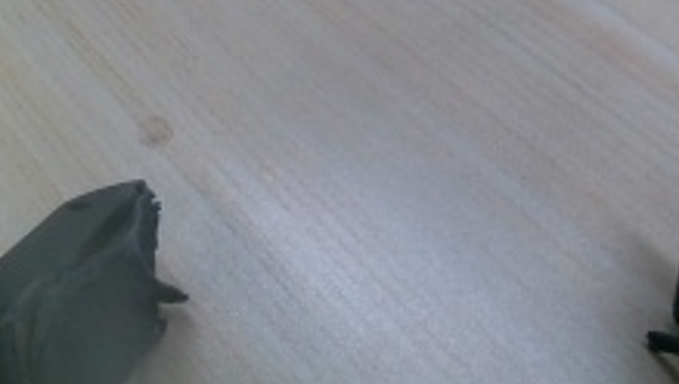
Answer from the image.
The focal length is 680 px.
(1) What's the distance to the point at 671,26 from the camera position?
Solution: 12.7 centimetres.
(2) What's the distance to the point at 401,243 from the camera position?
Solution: 10.8 centimetres.
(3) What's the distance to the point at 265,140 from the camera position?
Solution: 11.8 centimetres.
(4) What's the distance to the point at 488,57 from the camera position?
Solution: 12.5 centimetres.
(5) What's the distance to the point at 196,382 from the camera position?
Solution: 10.0 centimetres.
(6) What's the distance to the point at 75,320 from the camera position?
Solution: 7.1 centimetres.
